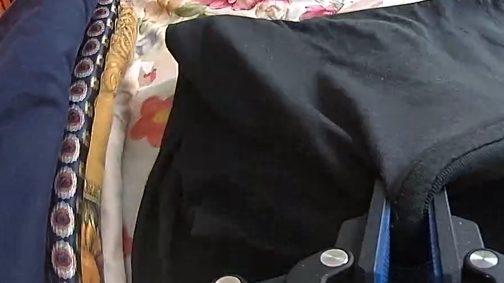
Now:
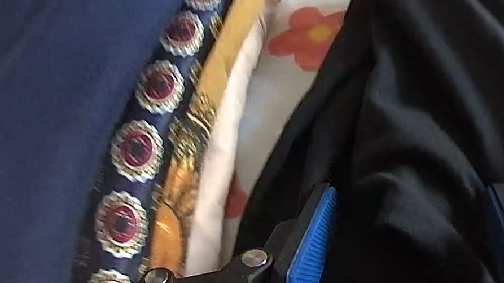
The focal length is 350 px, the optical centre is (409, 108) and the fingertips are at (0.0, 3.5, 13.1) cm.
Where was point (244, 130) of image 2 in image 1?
[124, 195]
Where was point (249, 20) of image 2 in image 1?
[107, 124]
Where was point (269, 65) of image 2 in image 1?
[132, 148]
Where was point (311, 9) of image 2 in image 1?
[154, 98]
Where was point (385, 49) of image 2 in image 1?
[197, 126]
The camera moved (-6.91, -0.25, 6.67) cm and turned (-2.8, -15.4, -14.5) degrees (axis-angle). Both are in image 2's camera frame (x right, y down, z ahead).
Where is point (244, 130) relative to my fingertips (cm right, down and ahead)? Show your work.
Match in image 1: (124, 195)
Lens distortion: too large to triangulate
Depth by eye ≈ 14.2 cm
Right of the camera ≈ -7.3 cm
Down from the camera ≈ 1.0 cm
From the fingertips = (right, down, depth) - fingertips = (-7.3, 1.0, 14.2) - (0.0, 3.5, 13.1) = (-7.3, -2.5, 1.1) cm
Between the fingers? no
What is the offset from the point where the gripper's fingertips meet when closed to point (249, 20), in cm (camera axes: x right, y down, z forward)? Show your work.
Match in image 1: (107, 124)
Lens distortion: too large to triangulate
Depth by eye ≈ 13.6 cm
Right of the camera ≈ -6.9 cm
Down from the camera ≈ -3.8 cm
From the fingertips = (right, down, depth) - fingertips = (-6.9, -3.8, 13.6) - (0.0, 3.5, 13.1) = (-6.9, -7.3, 0.5) cm
Between the fingers? no
